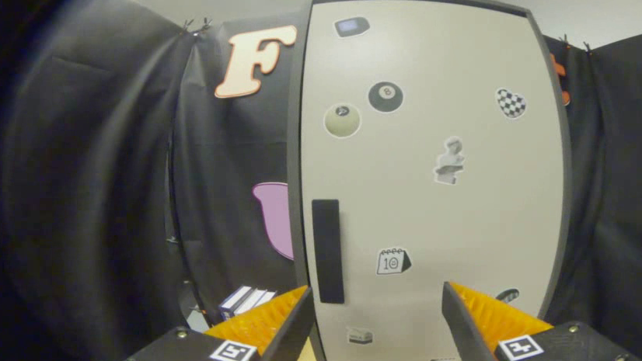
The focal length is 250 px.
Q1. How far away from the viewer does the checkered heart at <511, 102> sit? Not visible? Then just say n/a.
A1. Measured from the camera, the checkered heart at <511, 102> is 23.7 cm away.

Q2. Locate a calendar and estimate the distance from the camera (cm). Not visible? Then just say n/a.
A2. <392, 261>, 27.7 cm

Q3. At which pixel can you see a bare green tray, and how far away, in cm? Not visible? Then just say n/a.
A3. n/a

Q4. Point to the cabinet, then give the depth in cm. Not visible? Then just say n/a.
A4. <434, 195>, 26.4 cm

